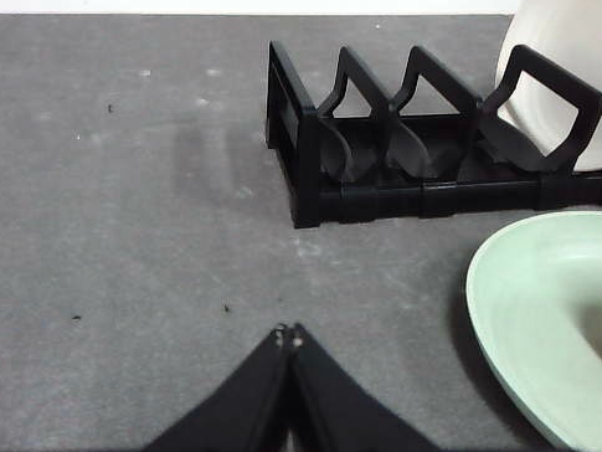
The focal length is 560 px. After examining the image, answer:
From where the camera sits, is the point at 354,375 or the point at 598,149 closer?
the point at 354,375

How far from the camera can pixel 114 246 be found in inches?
12.60

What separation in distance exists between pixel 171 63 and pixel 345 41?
0.678 ft

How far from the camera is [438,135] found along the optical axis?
44.4 centimetres

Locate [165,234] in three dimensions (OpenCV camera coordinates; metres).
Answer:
(-0.080, 0.005, 0.333)

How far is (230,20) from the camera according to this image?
68.9 cm

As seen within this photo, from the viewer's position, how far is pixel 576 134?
366 mm

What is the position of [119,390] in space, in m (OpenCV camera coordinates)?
(-0.078, 0.071, 0.242)

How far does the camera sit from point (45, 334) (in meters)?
0.264

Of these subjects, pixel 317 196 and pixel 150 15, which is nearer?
pixel 317 196

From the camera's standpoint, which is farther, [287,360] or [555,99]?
[555,99]

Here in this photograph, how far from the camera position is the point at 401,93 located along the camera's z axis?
0.435 m

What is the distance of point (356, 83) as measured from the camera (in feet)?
1.251

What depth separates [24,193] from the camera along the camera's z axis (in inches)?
14.04

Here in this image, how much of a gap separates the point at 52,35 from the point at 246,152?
322 mm

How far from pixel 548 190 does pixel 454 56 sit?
0.304 m

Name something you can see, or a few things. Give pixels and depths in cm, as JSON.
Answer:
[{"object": "plate", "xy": [540, 303], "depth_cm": 29.9}, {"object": "rack", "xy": [379, 160], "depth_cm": 37.1}]

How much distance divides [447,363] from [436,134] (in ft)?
0.739
